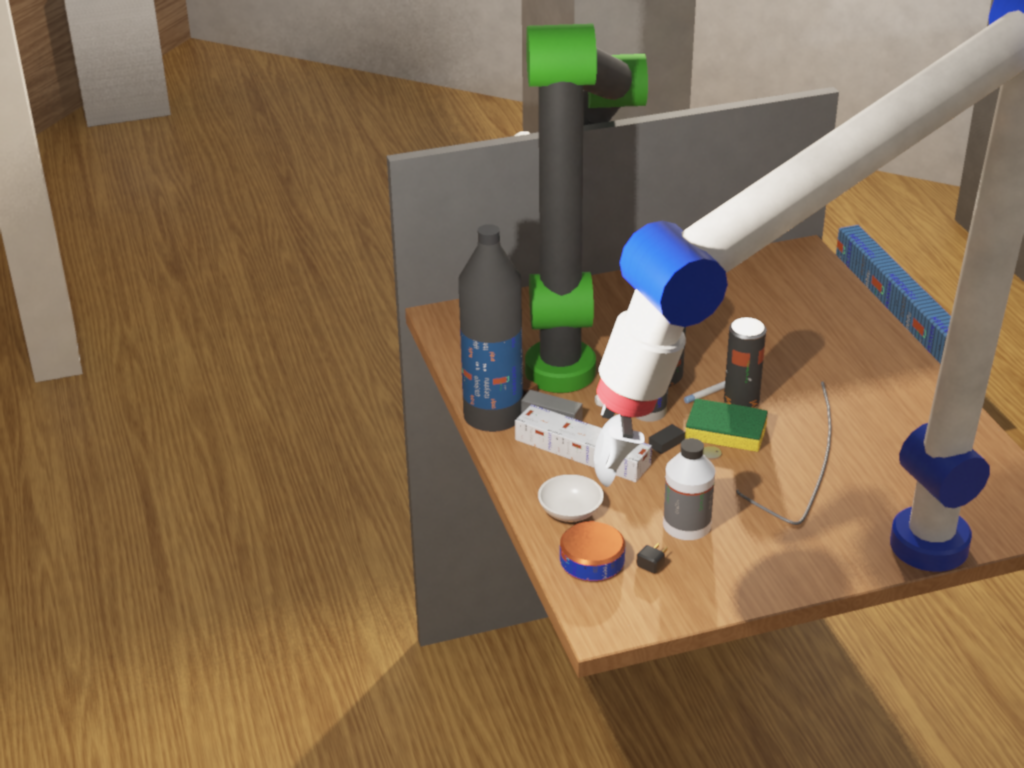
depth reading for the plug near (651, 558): 2.04 m
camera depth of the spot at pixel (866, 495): 2.18 m
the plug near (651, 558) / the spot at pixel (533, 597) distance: 1.02 m
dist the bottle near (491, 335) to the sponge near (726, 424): 0.36 m
